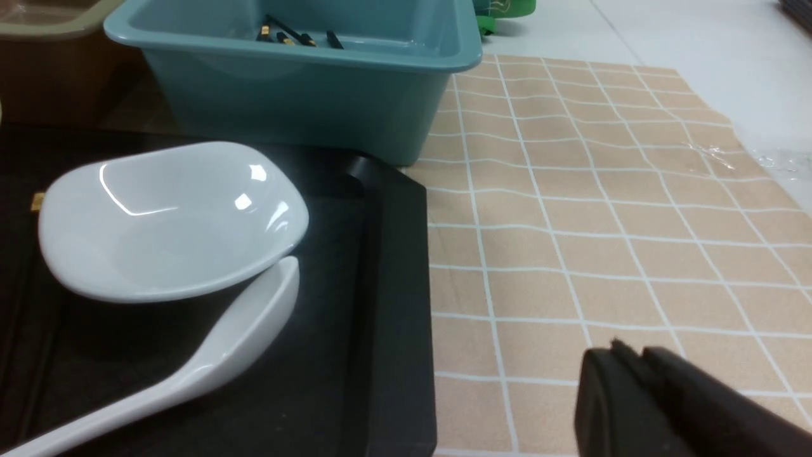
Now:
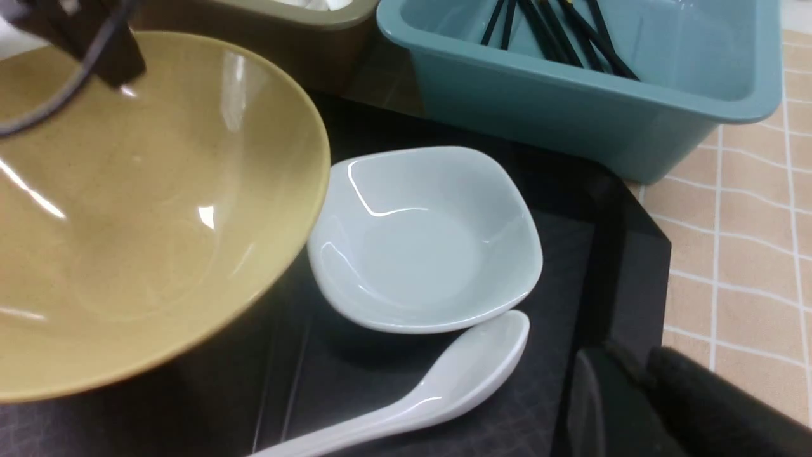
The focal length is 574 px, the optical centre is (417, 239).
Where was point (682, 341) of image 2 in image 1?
[457, 275]
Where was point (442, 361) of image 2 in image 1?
[215, 328]
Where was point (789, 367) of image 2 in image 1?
[551, 276]
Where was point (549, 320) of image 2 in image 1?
[330, 280]
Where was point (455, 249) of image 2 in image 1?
[223, 235]
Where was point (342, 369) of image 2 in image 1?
[98, 367]
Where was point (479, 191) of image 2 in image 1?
[241, 178]
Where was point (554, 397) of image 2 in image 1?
[342, 341]
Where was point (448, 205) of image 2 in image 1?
[211, 198]
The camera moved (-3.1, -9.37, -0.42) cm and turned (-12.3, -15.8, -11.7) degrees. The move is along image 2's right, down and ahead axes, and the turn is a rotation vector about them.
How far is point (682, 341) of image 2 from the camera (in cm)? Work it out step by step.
In image 1: (457, 275)
Lens distortion: small
Corrected for the turn = (457, 275) rotated by (12.3, 15.8, 11.7) degrees = (628, 175)
Shift in y = 175 - 341 = -166 px
Pixels from centre = 175 - 239 = -64 px
Depth = (focal length × move down - pixels from centre × move ahead) / shift = (574 × (-9.37) - (-64) × (-0.42)) / (-166) = (-5378.38 - 26.88) / (-166) = -5405.26 / (-166) = 32.6 cm
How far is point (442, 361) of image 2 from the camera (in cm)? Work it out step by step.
In image 1: (215, 328)
Lens distortion: small
Corrected for the turn = (215, 328) rotated by (12.3, 15.8, 11.7) degrees = (380, 178)
Shift in y = 178 - 361 = -183 px
Pixels from centre = 178 - 239 = -61 px
Depth = (focal length × move down - pixels from centre × move ahead) / shift = (574 × (-9.37) - (-61) × (-0.42)) / (-183) = (-5378.38 - 25.62) / (-183) = -5404 / (-183) = 29.5 cm
